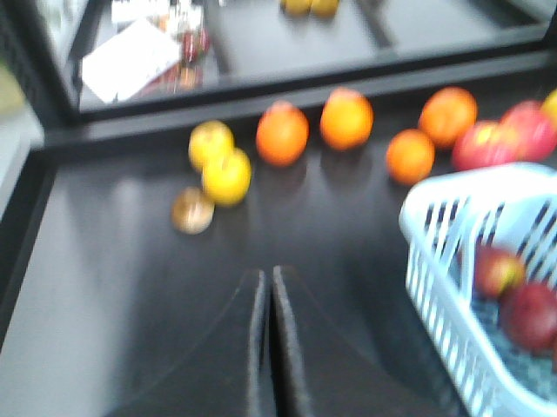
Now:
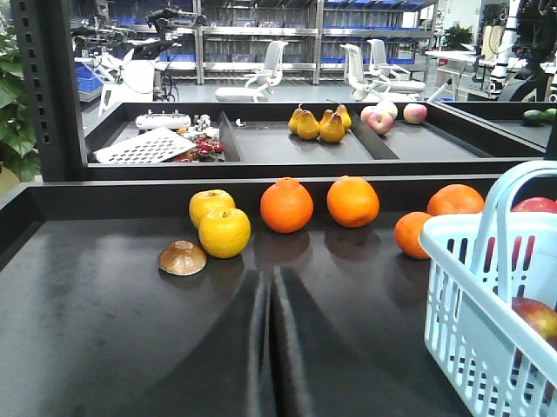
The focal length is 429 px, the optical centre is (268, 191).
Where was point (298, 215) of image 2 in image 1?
[294, 147]
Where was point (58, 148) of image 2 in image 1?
[47, 104]
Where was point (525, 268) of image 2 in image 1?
[498, 215]
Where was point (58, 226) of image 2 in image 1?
[71, 178]
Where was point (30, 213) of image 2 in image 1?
[41, 169]
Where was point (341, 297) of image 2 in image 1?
[336, 237]
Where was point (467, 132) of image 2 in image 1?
out of view
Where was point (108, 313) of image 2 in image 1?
[139, 276]
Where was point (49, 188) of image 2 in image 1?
[51, 148]
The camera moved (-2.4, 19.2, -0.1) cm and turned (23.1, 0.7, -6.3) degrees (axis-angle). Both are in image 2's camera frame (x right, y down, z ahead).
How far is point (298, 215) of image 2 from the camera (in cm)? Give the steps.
In image 1: (294, 147)
Lens distortion: small
With the camera's turn undone = (294, 147) rotated by (-23.1, -0.7, 6.3) degrees = (285, 327)
Shift in y = 327 − 215 = 112 px
Pixels from centre = 327 − 191 = 136 px
Depth = (focal length × move down − pixels from centre × move ahead) / shift = (429 × 19.2 − 136 × (-0.1)) / 112 = (8236.8 − (-13.6)) / 112 = 8250.4 / 112 = 73.7 cm
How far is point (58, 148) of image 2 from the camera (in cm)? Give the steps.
In image 1: (47, 104)
Lens distortion: small
With the camera's turn undone = (47, 104) rotated by (-23.1, -0.7, 6.3) degrees = (44, 255)
Shift in y = 255 − 148 = 107 px
Pixels from centre = 255 − 191 = 64 px
Depth = (focal length × move down − pixels from centre × move ahead) / shift = (429 × 19.2 − 64 × (-0.1)) / 107 = (8236.8 − (-6.4)) / 107 = 8243.2 / 107 = 77.0 cm
